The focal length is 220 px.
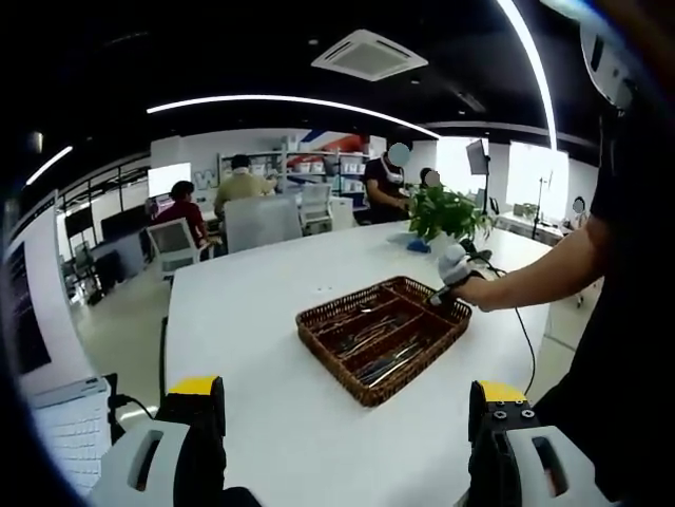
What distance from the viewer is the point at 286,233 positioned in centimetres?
130.8

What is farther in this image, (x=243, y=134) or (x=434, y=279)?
(x=243, y=134)

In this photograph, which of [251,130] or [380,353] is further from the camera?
[251,130]

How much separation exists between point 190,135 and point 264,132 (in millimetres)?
1670

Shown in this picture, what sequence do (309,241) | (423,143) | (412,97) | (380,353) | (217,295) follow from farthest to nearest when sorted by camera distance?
1. (423,143)
2. (412,97)
3. (309,241)
4. (217,295)
5. (380,353)

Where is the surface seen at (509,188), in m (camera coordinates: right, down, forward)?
(3.568, -1.846, 3.716)

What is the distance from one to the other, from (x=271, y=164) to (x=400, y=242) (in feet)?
13.484

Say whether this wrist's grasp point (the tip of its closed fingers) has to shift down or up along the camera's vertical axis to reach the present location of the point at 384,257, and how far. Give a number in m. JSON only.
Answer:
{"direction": "up", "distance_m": 0.109}

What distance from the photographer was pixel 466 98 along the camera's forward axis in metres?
2.823

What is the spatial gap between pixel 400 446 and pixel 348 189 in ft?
15.429

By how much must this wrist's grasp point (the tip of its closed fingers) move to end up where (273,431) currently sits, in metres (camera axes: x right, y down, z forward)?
(-0.109, 0.186, 0.129)

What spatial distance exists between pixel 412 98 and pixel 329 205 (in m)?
2.963

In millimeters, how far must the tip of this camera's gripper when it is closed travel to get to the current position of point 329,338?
322

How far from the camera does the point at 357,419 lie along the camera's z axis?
0.939 ft

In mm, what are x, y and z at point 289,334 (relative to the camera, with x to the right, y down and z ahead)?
(-128, 135, 456)

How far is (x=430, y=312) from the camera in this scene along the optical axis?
0.489m

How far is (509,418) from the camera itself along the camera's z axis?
5.3 centimetres

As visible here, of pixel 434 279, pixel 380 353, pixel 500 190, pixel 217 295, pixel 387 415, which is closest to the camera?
pixel 387 415

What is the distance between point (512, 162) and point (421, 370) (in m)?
5.348

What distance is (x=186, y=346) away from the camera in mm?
365

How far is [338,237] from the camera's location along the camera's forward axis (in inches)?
44.16

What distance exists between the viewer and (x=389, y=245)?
1.022 metres

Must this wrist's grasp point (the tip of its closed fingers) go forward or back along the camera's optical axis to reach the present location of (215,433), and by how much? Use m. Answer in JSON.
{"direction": "back", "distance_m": 0.069}

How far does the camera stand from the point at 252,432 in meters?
0.244

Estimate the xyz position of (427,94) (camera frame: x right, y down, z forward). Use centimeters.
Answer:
(150.6, -339.0, 304.3)

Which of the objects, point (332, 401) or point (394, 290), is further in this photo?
point (394, 290)

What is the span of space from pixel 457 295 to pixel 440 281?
27.4cm
